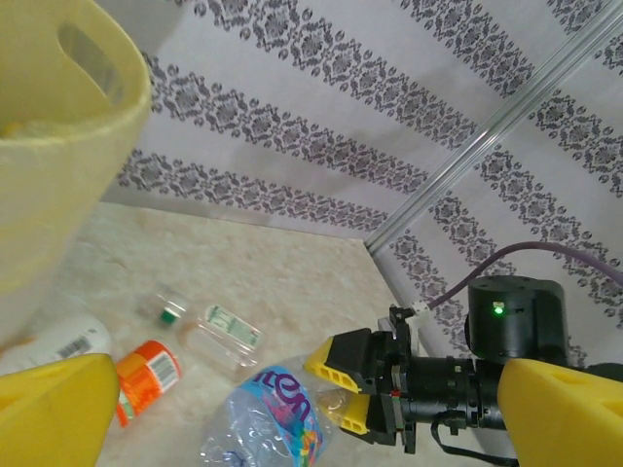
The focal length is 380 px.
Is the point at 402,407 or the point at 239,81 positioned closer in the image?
the point at 402,407

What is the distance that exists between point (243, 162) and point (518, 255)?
21.37 inches

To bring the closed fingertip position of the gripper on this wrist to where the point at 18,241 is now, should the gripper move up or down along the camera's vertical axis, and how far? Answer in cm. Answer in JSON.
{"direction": "up", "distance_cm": 3.1}

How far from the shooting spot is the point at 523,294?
288mm

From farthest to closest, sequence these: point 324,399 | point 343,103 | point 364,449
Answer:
point 343,103, point 364,449, point 324,399

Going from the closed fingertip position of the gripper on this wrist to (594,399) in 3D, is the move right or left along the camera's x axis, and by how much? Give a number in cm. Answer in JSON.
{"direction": "right", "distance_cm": 5.3}

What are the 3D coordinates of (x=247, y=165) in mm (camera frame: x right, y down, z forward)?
(-94, -117, 632)

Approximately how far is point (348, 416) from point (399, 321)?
0.106 meters

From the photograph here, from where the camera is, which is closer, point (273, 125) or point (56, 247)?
point (56, 247)

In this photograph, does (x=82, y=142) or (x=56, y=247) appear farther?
(x=56, y=247)

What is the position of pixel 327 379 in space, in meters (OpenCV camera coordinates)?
(0.021, 0.132, 0.352)

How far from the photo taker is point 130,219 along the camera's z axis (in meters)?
0.578

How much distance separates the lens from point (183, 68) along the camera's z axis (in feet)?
1.536

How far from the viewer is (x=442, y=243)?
851mm

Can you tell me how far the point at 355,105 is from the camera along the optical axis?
0.619 m

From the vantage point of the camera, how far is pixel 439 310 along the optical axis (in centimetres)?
83.9

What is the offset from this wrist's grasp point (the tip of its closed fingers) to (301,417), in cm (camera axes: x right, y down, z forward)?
(-0.4, 11.3, 21.6)

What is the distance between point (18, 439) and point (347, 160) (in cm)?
68.5

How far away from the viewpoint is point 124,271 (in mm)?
512

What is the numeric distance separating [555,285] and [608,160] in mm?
494

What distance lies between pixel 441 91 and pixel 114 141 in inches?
23.57

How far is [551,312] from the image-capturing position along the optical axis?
0.284 meters

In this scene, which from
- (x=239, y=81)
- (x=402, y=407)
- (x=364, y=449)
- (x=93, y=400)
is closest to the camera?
(x=93, y=400)

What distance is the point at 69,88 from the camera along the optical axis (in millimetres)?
336

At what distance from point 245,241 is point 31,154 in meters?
0.528

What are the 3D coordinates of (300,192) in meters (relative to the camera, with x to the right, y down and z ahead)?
(-0.009, -0.085, 0.733)

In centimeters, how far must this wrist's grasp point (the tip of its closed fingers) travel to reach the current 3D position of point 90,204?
20.9
